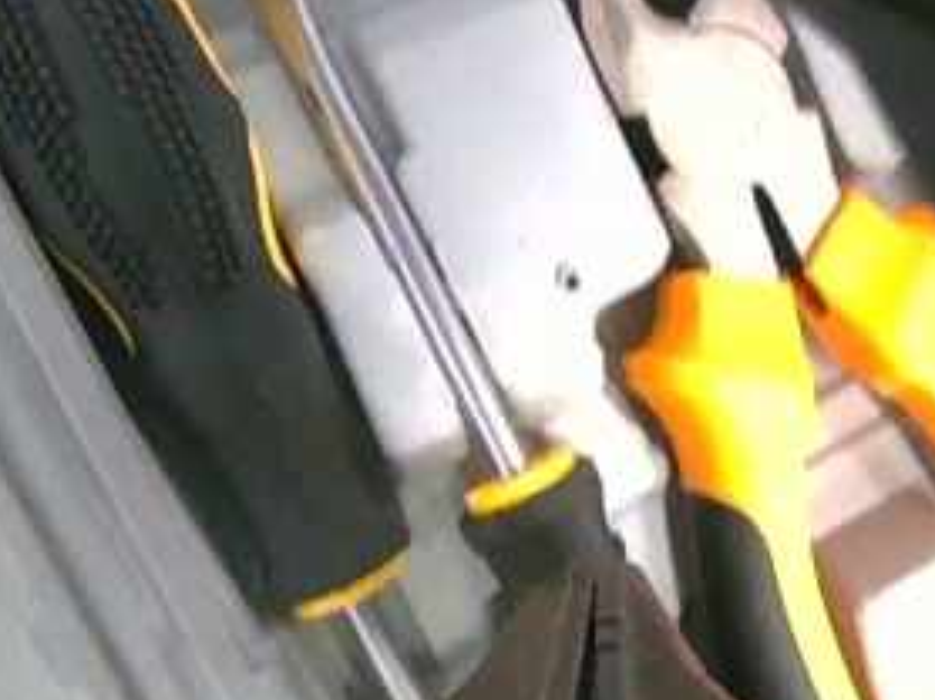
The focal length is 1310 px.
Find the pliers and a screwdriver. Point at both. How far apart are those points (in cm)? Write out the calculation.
Pliers: at (795, 254), depth ≈ 17.3 cm
Screwdriver: at (122, 143), depth ≈ 13.5 cm
Gap across the image ≈ 7.5 cm
Depth gap = 17.3 - 13.5 = 3.8 cm
Straight-line distance = √(gap across the image² + depth gap²) = √(7.5² + 3.8²) = 8.4 cm
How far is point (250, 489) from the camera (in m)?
0.144
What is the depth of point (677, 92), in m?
0.166
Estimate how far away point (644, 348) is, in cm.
16.5
